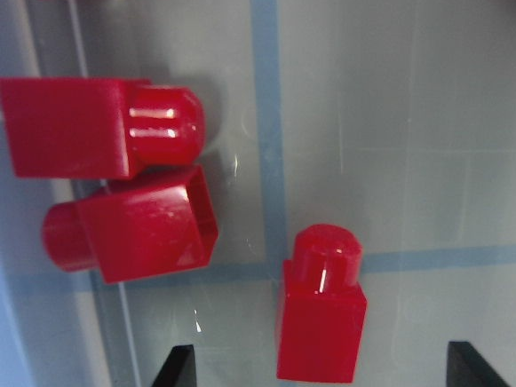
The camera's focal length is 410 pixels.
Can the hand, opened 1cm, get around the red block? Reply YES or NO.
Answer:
NO
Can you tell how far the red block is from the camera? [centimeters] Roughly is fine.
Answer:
15
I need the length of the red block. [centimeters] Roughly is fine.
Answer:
6
